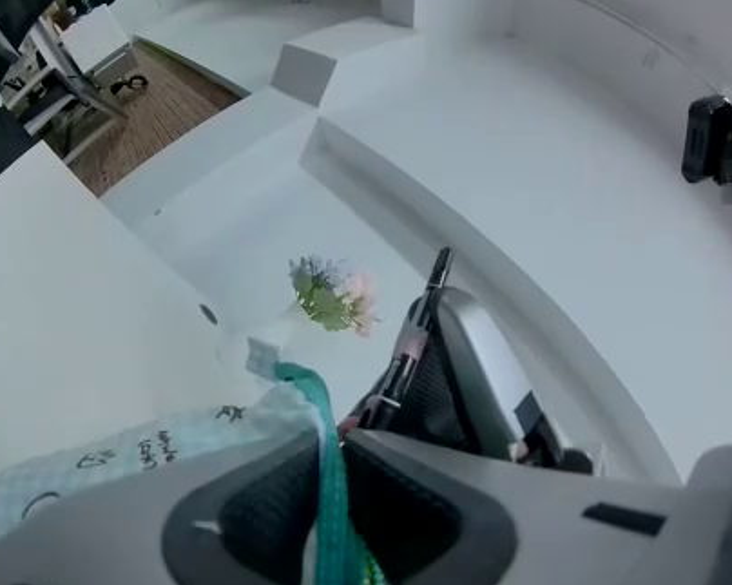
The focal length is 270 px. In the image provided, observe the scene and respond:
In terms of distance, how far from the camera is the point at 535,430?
11.2 centimetres

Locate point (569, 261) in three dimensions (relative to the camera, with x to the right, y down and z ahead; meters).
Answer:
(0.566, -0.086, 0.683)

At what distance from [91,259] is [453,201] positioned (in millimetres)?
844

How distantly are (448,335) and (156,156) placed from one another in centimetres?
141.5

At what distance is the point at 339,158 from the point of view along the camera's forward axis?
108.6 centimetres

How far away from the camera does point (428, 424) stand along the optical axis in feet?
0.460

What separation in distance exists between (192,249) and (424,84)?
1.240 m

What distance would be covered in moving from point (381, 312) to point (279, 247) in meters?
0.423

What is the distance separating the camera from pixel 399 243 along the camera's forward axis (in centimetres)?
90.2

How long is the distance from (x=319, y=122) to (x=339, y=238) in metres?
0.533

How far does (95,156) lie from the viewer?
1356 mm

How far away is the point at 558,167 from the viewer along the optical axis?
83.5 cm

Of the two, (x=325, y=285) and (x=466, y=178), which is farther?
(x=466, y=178)

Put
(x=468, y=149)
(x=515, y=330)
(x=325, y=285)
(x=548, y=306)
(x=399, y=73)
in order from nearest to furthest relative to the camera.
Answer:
(x=325, y=285)
(x=548, y=306)
(x=515, y=330)
(x=468, y=149)
(x=399, y=73)

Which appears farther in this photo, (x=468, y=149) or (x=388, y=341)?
(x=468, y=149)

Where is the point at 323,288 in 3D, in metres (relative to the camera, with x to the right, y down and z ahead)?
(-0.078, -0.007, 0.500)

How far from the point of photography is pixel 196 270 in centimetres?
89.1

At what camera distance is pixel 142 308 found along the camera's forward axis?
1.092 ft

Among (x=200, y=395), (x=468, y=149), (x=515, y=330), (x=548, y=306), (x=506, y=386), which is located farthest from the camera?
(x=468, y=149)

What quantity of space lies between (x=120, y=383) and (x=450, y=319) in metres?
0.305

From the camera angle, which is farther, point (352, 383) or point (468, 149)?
point (468, 149)

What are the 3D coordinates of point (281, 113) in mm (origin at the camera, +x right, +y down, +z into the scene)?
(-329, -750, 980)

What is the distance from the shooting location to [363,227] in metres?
0.936
